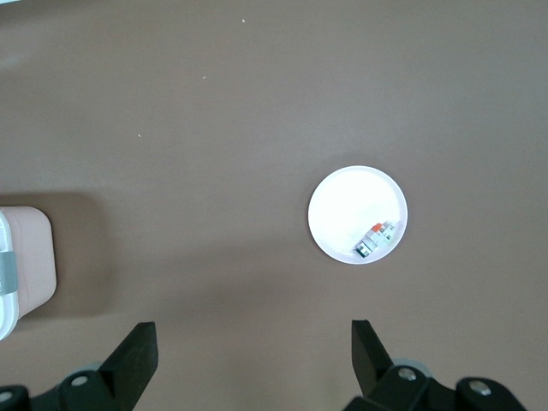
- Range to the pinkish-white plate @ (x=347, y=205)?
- 0.630 m
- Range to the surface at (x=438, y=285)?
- 0.638 m
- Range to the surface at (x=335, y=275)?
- 0.644 m
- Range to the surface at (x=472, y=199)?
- 0.626 m
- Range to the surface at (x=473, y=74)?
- 0.611 m
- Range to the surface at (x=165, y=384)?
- 0.671 m
